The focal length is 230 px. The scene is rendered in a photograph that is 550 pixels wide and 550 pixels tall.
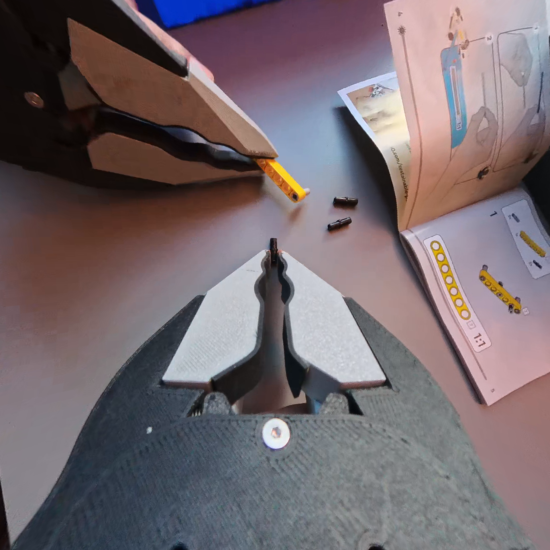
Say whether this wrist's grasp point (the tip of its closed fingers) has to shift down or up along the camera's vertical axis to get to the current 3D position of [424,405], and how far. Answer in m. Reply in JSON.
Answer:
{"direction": "down", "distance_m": 0.047}

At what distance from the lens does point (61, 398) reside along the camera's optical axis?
13.3 centimetres

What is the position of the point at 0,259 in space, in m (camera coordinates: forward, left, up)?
(0.145, 0.172, 0.010)

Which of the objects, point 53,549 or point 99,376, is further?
point 99,376

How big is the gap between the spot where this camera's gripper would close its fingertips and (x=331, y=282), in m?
0.043

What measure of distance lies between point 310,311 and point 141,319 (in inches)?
4.40

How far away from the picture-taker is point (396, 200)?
0.151 meters

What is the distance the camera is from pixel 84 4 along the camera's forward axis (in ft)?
0.259

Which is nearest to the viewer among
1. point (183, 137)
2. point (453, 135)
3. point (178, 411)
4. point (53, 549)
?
point (53, 549)

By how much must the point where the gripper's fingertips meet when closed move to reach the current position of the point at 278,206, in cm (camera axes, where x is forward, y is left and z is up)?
(0.9, -0.3, 3.4)

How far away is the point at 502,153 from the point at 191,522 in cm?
21.7

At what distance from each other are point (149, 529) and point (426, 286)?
0.172m

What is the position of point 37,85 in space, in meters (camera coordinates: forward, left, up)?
(0.093, 0.095, 0.076)

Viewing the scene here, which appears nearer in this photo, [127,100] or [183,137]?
[127,100]

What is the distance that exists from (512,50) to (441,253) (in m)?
0.114

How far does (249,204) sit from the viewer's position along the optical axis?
0.161 meters

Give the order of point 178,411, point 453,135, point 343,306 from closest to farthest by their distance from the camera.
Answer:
point 178,411 → point 343,306 → point 453,135

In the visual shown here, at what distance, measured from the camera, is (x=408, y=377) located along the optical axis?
65 mm

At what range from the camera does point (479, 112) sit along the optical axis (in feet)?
0.425

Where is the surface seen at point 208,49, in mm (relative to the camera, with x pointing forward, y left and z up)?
(181, 52, 177)

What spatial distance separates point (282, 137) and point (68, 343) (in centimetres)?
19.6

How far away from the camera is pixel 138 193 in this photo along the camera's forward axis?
158 mm

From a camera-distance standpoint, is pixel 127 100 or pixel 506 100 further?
pixel 506 100

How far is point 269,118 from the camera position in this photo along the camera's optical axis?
174 mm

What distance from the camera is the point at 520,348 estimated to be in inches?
5.92

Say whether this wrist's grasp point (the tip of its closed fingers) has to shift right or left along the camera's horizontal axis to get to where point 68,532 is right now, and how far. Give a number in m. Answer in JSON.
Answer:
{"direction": "left", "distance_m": 0.033}

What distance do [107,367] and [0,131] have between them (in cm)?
12.7
